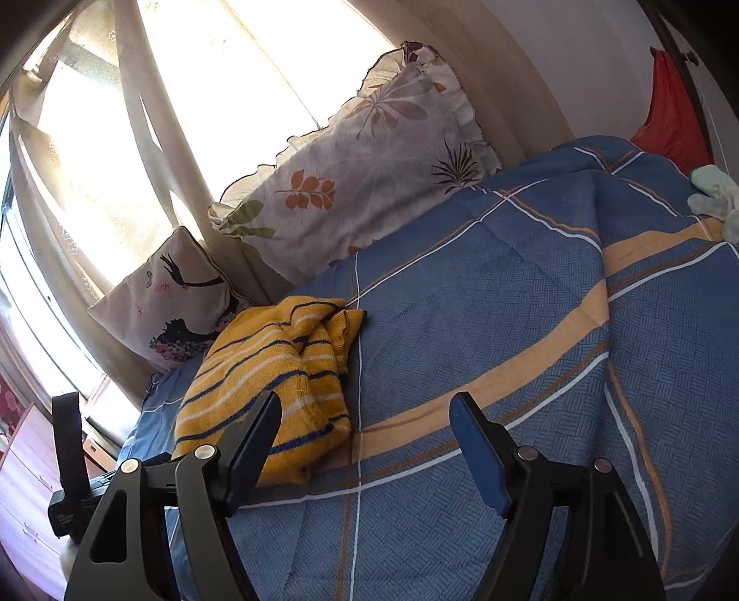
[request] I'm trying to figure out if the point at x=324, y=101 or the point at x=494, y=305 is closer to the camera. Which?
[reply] point at x=494, y=305
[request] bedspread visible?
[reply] Yes
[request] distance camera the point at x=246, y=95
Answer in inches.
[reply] 13.9
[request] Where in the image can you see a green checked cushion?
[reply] Not in frame
